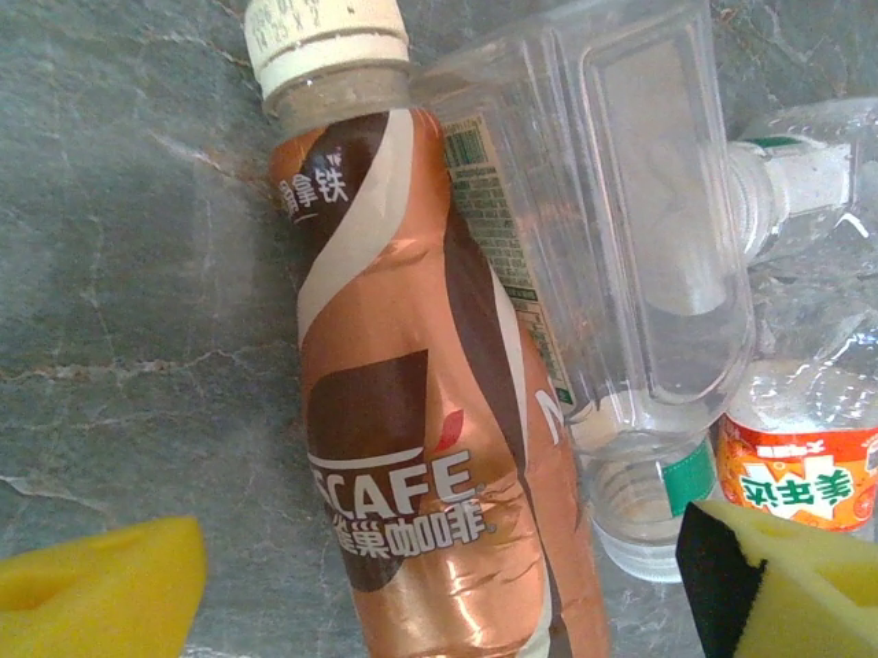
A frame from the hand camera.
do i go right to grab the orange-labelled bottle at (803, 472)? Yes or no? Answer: yes
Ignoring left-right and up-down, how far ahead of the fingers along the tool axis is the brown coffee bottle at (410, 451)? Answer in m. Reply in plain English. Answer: The gripper's remaining advance to be level with the brown coffee bottle at (410, 451) is 0.009 m.
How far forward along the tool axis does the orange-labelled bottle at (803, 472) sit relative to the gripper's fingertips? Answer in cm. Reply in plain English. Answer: The forward distance from the fingertips along the tool axis to the orange-labelled bottle at (803, 472) is 8.0 cm.
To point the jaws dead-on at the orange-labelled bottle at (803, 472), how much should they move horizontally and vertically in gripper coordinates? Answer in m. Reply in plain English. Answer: The alignment correction needed for the orange-labelled bottle at (803, 472) in the tool frame is 0.128 m right and 0.055 m down.
